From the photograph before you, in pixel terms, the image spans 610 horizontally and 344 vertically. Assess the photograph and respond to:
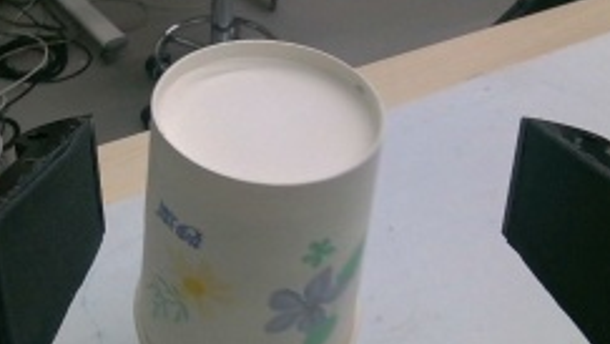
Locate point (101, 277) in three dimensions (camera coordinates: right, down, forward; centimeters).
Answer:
(-11.0, 5.7, 28.8)

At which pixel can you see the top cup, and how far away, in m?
(264, 219), 0.112 m

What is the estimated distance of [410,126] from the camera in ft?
1.35

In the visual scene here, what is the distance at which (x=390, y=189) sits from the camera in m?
0.36

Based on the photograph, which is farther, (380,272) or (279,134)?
(380,272)

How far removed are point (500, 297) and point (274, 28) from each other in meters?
1.47

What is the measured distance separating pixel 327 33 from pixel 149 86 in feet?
1.94

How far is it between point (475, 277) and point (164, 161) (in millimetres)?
251

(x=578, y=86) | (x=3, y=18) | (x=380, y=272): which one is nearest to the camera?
(x=380, y=272)

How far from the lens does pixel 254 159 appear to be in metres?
0.11

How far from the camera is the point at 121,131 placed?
1.29 meters

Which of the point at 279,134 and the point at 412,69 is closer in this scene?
the point at 279,134

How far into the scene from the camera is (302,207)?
11.2cm

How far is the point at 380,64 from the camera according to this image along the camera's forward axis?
1.645ft

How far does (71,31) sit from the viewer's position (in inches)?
60.67

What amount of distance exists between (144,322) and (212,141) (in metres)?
0.07

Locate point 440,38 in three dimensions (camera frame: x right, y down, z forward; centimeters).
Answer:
(42.7, -42.5, 175.6)

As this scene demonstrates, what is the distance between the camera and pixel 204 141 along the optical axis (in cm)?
11.3
